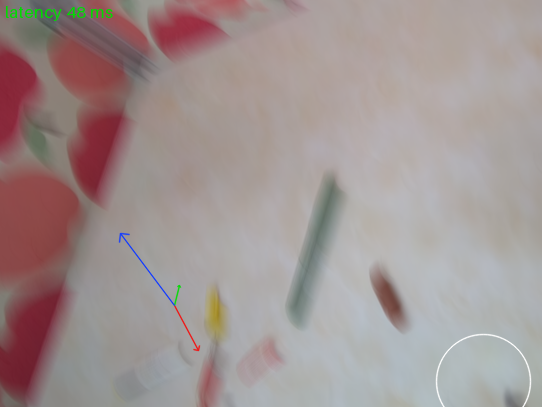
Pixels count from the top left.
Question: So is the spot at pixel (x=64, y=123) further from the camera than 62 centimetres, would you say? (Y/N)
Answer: Y.

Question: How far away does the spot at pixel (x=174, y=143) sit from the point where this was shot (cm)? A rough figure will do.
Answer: 67

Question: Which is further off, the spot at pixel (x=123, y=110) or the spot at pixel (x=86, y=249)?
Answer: spot at pixel (x=123, y=110)

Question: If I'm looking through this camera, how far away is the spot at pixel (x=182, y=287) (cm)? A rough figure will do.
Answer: 52

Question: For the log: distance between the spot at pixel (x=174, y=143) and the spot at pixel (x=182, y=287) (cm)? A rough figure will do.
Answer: 25

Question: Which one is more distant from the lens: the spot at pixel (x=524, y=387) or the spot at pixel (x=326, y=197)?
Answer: spot at pixel (x=326, y=197)

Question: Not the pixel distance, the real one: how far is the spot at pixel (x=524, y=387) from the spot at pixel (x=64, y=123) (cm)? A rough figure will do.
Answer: 85

